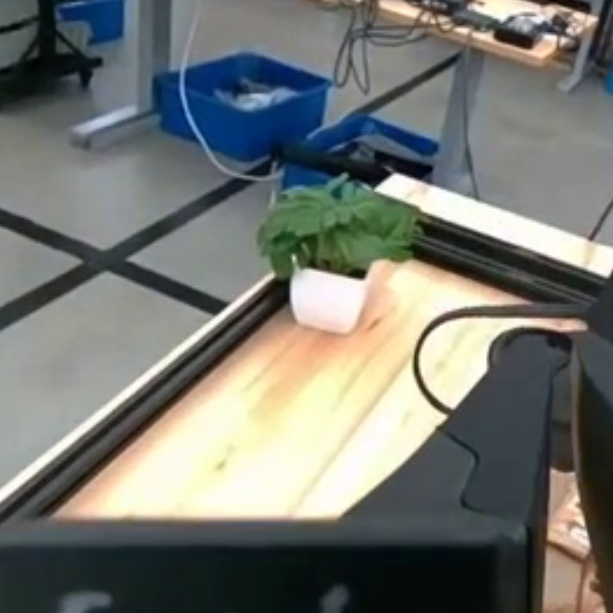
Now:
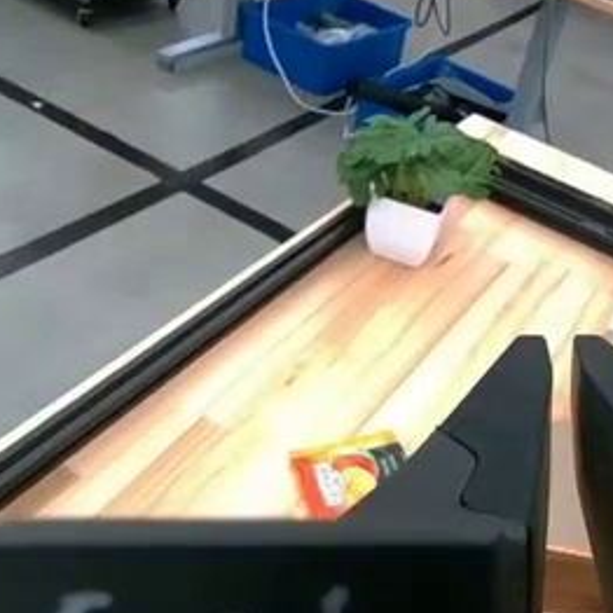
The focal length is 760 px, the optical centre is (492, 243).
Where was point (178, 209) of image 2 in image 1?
[103, 290]
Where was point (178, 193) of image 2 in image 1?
[102, 273]
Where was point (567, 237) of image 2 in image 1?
[495, 289]
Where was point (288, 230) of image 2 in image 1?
[219, 303]
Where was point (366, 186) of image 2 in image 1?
[287, 258]
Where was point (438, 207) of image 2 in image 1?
[362, 272]
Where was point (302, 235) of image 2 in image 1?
[228, 311]
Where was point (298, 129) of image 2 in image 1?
[224, 198]
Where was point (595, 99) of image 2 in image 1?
[520, 144]
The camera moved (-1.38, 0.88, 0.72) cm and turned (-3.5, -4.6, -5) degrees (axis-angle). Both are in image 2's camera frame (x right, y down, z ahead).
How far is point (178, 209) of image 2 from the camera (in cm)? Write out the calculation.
In image 1: (103, 290)
Lens distortion: small
Without the rotation = (103, 290) rotated by (3.5, 4.6, 5) degrees = (177, 212)
Parallax in y = 212 − 209 = 3 px, too small to triangulate
Depth ≈ 202.5 cm
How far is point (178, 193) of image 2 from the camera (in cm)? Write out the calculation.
In image 1: (102, 273)
Lens distortion: small
Without the rotation = (102, 273) rotated by (3.5, 4.6, 5) degrees = (177, 196)
Parallax in y = 196 − 193 = 3 px, too small to triangulate
Depth ≈ 208.3 cm
